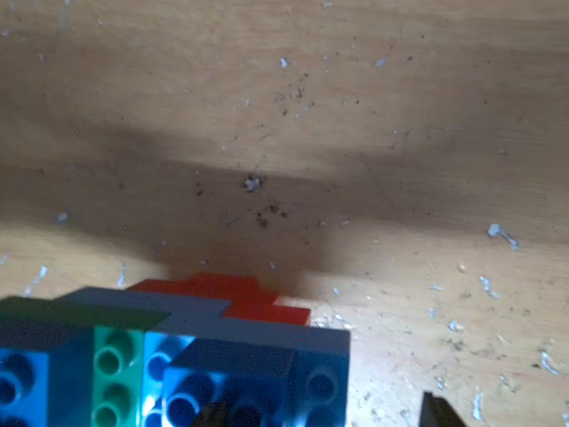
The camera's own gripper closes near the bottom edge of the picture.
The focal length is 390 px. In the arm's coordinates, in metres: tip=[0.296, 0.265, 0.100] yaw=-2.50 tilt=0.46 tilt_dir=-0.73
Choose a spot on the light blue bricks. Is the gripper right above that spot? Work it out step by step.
Light blue bricks: pixel (317, 384)
Spot straight below the gripper: (318, 404)
Offset right in the picture ~ -0.001 m
Offset up in the picture ~ 0.004 m
Picture right, in the arm's axes = (cos(yaw), sin(yaw)) = (cos(-2.50), sin(-2.50)) = (-0.801, -0.598)
Picture up, in the arm's axes = (-sin(yaw), cos(yaw)) = (0.598, -0.801)
Move = offset right * picture right + offset up * picture up = -0.001 * (-0.801, -0.598) + 0.004 * (0.598, -0.801) = (0.003, -0.003) m
New position = tip + move = (0.296, 0.265) + (0.003, -0.003) = (0.299, 0.262) m
Length of the move = sqrt(0.003**2 + (-0.003)**2) = 0.004 m
Lined up (within 0.02 m)? 0.004 < 0.02, so yes
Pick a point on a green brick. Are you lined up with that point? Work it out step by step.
Green brick: pixel (116, 380)
Spot straight below the gripper: (318, 404)
Offset right in the picture ~ -0.060 m
Offset up in the picture ~ 0.002 m
Picture right, in the arm's axes = (cos(yaw), sin(yaw)) = (cos(-2.50), sin(-2.50)) = (-0.801, -0.598)
Picture up, in the arm's axes = (-sin(yaw), cos(yaw)) = (0.598, -0.801)
Move = offset right * picture right + offset up * picture up = -0.060 * (-0.801, -0.598) + 0.002 * (0.598, -0.801) = (0.049, 0.034) m
New position = tip + move = (0.296, 0.265) + (0.049, 0.034) = (0.345, 0.299) m
Length of the move = sqrt(0.049**2 + 0.034**2) = 0.060 m
Lined up (within 0.02 m)? 0.060 >= 0.02, so no
